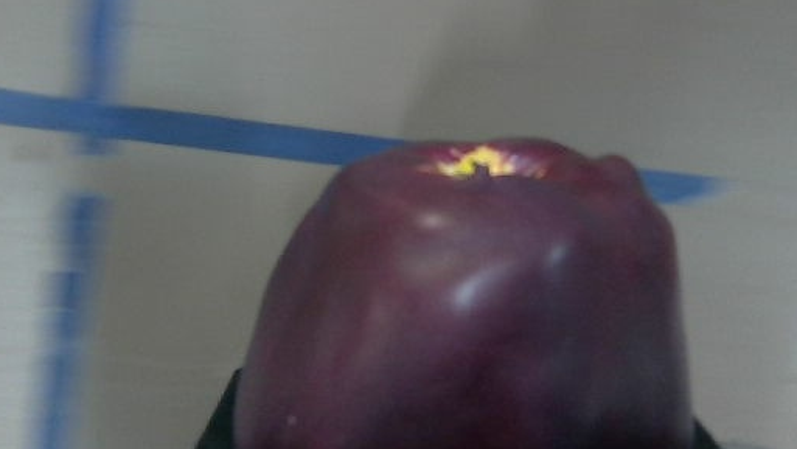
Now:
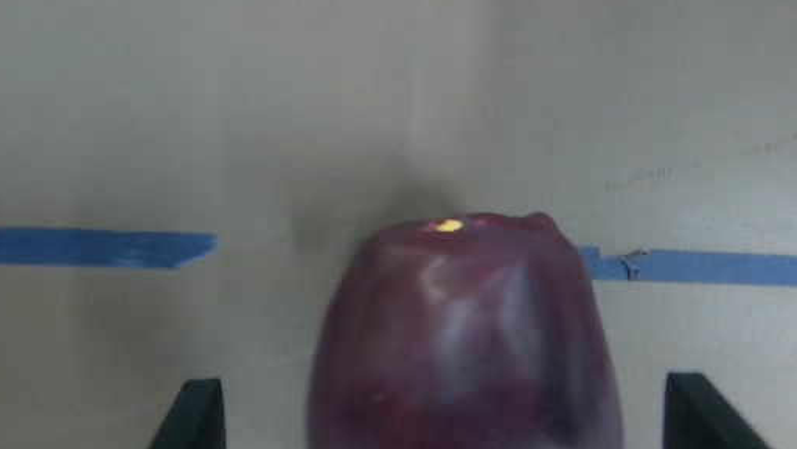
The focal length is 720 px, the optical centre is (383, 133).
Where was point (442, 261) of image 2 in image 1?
moved
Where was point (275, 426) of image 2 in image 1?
hidden
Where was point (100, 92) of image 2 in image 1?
[398, 14]
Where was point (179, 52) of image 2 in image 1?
out of view
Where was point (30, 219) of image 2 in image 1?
[328, 124]
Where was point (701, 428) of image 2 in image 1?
on the gripper
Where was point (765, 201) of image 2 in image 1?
out of view
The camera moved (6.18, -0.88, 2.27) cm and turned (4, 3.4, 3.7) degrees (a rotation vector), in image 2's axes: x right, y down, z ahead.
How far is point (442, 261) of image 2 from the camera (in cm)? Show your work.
Same point in image 1: it moved, so can't triangulate
Depth ≈ 16.8 cm
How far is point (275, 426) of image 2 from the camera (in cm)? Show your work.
Same point in image 1: hidden, so can't triangulate
Depth ≈ 20.3 cm
